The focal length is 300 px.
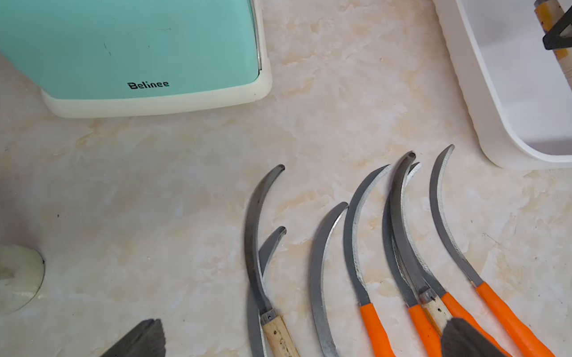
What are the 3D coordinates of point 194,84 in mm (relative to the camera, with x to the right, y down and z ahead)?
(-107, -104, 354)

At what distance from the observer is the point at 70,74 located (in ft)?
1.045

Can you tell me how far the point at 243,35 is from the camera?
30.3cm

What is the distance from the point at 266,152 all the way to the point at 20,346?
0.310 metres

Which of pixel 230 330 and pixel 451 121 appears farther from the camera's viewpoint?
pixel 451 121

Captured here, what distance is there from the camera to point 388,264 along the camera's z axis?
1.129 ft

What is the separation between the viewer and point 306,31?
45.1 centimetres

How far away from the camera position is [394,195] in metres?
0.362

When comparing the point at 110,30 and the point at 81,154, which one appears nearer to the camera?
the point at 110,30

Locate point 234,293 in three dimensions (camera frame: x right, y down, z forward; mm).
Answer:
(-55, 116, 331)

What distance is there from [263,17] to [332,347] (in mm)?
429

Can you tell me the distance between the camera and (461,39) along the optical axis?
0.392 metres

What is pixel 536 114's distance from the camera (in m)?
0.414

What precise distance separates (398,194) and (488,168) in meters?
0.137

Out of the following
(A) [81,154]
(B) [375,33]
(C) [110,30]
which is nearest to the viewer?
(C) [110,30]

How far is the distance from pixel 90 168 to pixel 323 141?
0.289m

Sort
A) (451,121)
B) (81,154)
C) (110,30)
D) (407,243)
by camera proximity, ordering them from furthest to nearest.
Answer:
(451,121)
(81,154)
(407,243)
(110,30)

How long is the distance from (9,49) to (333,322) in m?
0.402

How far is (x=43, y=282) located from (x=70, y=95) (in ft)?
0.634

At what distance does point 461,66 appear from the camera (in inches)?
15.80

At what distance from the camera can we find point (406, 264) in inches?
13.21

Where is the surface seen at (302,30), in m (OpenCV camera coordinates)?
(0.027, -0.214, 0.452)

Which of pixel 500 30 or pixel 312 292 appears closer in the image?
pixel 312 292
